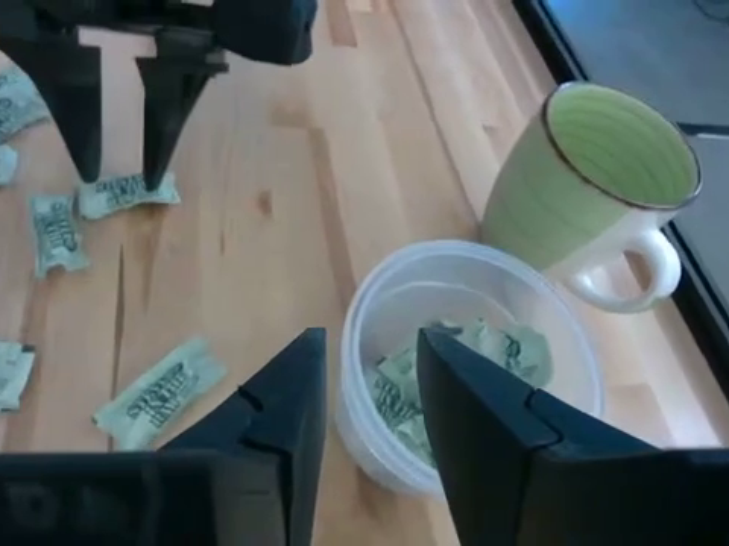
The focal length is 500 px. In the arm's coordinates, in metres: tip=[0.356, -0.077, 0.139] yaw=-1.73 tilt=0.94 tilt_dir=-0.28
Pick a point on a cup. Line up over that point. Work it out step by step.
Cup: pixel (586, 219)
Where the gripper would land: (306, 479)
Offset right in the picture ~ 0.125 m
Offset up in the picture ~ 0.109 m
Picture right, in the arm's axes = (cos(yaw), sin(yaw)) = (cos(-1.73), sin(-1.73)) = (-0.159, -0.987)
Picture up, in the arm's axes = (-sin(yaw), cos(yaw)) = (0.987, -0.159)
Move = offset right * picture right + offset up * picture up = 0.125 * (-0.159, -0.987) + 0.109 * (0.987, -0.159) = (0.088, -0.141) m
New position = tip + move = (0.356, -0.077) + (0.088, -0.141) = (0.444, -0.218) m
Distance to move = sqrt(0.088**2 + (-0.141)**2) = 0.166 m
Lined up to begin with (within 0.02 m)? 0.166 >= 0.02, so no
